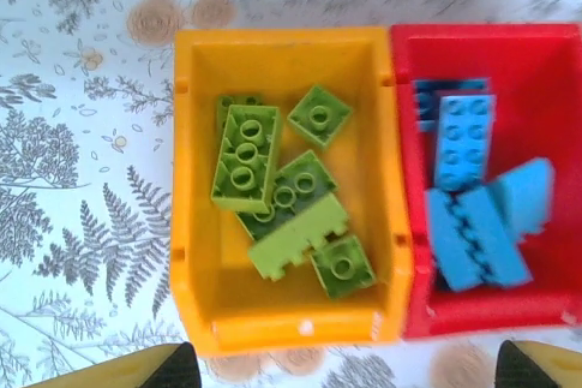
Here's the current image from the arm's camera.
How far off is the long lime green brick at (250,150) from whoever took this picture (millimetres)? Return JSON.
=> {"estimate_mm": 289}
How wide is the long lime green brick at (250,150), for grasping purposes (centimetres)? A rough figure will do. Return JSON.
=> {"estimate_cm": 3}
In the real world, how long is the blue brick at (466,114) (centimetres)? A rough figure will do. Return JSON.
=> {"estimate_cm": 6}
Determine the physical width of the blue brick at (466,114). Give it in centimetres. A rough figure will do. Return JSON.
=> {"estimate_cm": 3}
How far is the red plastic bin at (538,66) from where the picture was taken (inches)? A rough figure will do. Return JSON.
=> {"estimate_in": 12}
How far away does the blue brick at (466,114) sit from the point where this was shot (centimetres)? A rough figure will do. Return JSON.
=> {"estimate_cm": 29}
